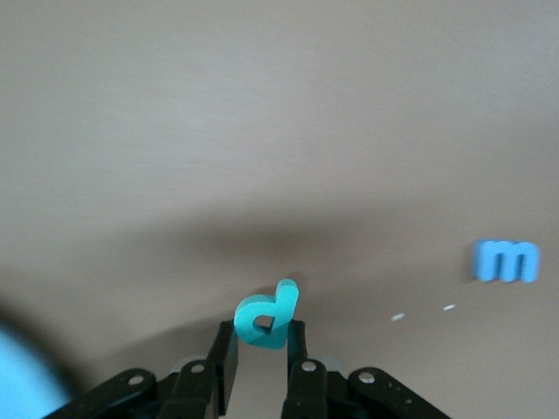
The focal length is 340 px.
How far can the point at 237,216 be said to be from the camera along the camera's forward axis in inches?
7.10

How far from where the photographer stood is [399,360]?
200 millimetres

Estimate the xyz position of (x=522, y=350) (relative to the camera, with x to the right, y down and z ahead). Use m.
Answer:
(0.151, 0.086, 0.210)

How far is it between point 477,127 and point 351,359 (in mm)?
152

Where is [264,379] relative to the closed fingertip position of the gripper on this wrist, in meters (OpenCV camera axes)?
(0.000, 0.032, 0.026)

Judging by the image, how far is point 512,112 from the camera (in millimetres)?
194

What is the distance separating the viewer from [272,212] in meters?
0.18

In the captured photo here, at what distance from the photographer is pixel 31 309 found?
171 millimetres

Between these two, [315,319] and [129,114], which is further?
[315,319]

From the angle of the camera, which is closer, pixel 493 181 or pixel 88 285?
pixel 88 285

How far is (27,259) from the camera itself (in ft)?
0.55

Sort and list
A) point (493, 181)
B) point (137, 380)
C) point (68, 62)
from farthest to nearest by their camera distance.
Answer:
point (493, 181) → point (68, 62) → point (137, 380)

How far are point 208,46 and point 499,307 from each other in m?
0.23

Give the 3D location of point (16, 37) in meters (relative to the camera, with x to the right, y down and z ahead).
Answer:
(-0.126, -0.083, 0.159)

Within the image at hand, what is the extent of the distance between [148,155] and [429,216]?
158mm

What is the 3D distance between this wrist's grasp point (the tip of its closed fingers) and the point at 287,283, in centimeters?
3.3

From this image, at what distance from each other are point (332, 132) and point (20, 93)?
6.11 inches

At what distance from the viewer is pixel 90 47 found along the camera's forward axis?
0.16 meters

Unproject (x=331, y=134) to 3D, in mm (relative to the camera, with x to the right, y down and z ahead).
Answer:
(27, -42, 182)

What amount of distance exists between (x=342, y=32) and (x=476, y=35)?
0.253 feet

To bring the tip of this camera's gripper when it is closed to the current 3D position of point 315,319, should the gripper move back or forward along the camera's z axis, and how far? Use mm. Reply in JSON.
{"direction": "forward", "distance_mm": 27}

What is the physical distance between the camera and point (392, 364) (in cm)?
20.0

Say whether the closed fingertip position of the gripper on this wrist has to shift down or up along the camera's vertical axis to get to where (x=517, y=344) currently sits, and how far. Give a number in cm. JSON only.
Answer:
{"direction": "down", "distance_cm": 2.0}

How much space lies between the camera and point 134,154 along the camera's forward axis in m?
0.17

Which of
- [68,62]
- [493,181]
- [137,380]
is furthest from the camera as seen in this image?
[493,181]

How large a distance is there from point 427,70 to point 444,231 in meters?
0.09
